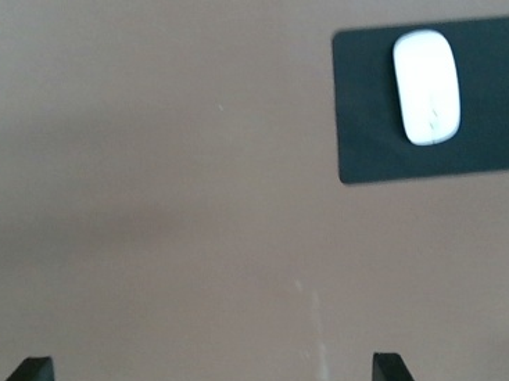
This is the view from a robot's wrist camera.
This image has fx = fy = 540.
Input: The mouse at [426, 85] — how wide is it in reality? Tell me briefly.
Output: Something like 6.0 cm.
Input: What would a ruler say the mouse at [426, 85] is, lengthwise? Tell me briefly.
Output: I'd say 11.6 cm.
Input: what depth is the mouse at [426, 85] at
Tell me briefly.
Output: It's roughly 53.7 cm from the lens.
